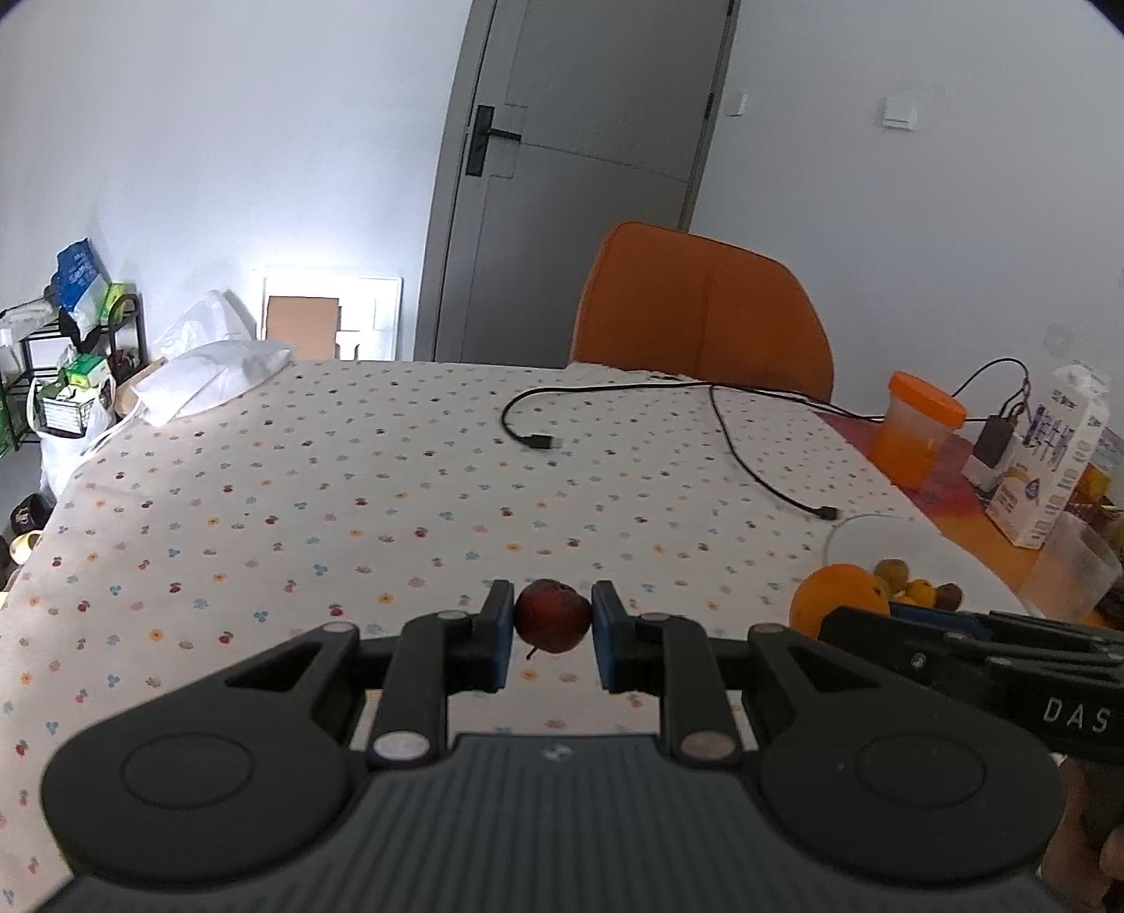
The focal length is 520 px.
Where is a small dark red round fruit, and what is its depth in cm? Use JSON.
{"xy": [552, 613], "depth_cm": 13.0}
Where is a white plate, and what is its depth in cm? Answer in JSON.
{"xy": [864, 540], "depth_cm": 31.8}
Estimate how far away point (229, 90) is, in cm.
103.5
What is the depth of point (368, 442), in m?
0.360
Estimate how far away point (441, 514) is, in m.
0.309
